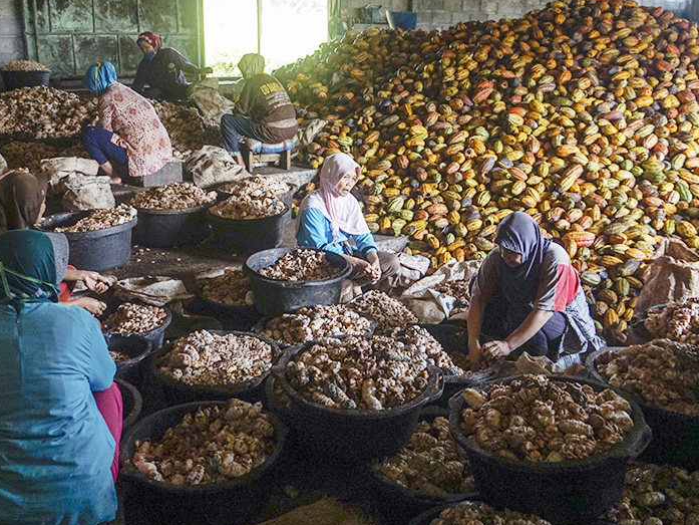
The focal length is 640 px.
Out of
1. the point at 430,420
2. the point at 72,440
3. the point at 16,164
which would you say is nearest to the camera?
the point at 72,440

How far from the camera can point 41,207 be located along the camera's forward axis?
10.1 feet

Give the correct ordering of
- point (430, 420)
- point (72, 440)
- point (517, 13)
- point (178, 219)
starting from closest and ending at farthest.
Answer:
point (72, 440) < point (430, 420) < point (178, 219) < point (517, 13)

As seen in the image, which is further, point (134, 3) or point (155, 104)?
point (134, 3)

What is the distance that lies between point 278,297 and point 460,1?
373 inches

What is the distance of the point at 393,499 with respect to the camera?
7.77 feet

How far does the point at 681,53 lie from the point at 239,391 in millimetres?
6051

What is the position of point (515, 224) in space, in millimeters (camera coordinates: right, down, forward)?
(850, -197, 3347)

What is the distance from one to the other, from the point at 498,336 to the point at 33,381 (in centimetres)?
266

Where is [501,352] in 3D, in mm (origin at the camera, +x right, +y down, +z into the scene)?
(786, 467, 3391)

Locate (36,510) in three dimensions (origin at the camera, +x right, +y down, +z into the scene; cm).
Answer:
(-97, 77, 193)

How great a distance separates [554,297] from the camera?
3.48 m

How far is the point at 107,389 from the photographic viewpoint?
220 cm

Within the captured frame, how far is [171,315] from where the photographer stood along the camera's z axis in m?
3.77

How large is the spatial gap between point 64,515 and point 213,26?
19.5 meters

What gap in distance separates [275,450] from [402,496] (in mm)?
497

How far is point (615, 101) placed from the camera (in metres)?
6.04

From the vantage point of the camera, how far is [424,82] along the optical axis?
6.64 metres

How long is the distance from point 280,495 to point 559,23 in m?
5.93

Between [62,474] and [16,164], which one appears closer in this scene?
[62,474]

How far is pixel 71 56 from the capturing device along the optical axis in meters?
8.46

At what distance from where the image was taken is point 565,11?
6.98 metres

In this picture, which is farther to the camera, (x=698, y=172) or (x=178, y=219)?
(x=698, y=172)
